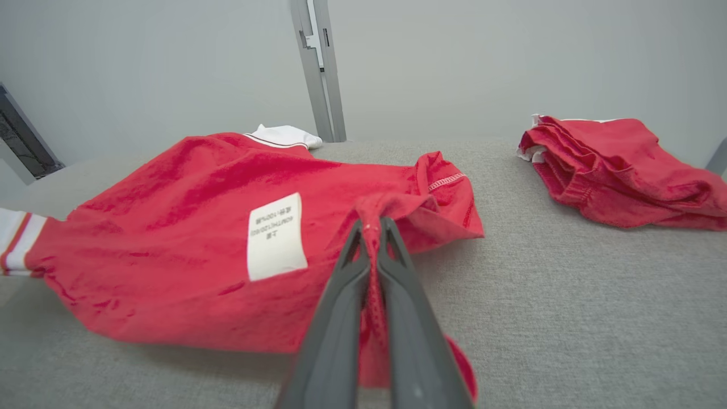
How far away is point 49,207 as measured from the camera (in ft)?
1.177

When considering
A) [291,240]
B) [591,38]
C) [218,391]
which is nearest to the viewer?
[291,240]

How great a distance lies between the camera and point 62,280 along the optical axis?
0.174 metres

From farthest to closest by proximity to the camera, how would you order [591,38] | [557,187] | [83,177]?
[591,38], [83,177], [557,187]

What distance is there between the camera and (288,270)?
0.388 feet

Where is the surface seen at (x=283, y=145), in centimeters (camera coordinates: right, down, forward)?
(-11.0, -8.2, 39.1)

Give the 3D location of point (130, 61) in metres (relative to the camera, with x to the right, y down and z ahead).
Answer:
(-0.599, -0.370, 0.699)

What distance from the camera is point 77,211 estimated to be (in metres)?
0.259

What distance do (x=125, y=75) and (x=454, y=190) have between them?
3.021 feet

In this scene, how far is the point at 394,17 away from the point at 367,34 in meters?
0.064

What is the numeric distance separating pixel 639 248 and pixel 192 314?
315 millimetres

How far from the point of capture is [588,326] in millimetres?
168

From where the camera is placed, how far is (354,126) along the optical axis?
2.398 ft

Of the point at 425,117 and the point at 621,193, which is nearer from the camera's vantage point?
the point at 621,193

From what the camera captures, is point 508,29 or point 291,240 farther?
point 508,29

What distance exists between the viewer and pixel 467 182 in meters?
0.260

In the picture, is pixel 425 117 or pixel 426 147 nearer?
pixel 426 147

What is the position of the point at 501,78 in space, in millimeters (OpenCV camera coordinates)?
(311, -281, 614)

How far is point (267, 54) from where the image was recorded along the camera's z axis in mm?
651

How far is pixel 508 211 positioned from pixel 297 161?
22.2 cm

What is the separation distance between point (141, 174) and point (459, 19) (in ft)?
2.026

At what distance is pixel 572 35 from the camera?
1.797 ft

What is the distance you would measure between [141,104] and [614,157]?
102.0 centimetres
